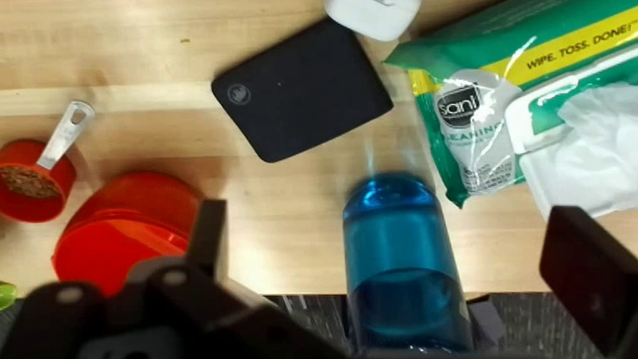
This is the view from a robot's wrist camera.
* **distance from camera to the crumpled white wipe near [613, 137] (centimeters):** 41
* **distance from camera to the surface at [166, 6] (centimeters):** 42
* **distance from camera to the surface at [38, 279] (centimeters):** 63
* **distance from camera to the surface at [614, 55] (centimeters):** 39
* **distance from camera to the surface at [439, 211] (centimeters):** 52
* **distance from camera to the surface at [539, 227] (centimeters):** 58
